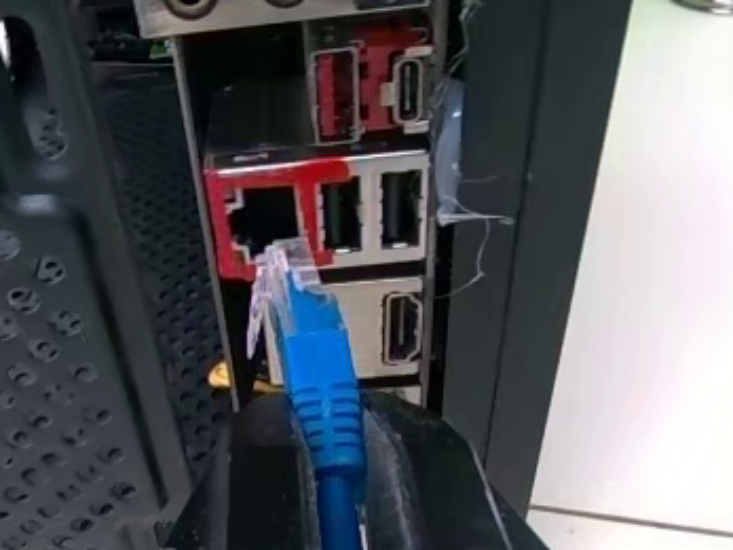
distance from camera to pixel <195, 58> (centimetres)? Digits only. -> 12.1
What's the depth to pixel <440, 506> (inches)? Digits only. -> 2.8
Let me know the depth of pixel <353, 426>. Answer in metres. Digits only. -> 0.090
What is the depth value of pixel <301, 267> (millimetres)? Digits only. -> 117
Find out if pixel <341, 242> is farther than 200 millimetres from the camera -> No
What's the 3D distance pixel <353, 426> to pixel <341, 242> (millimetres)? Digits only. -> 44
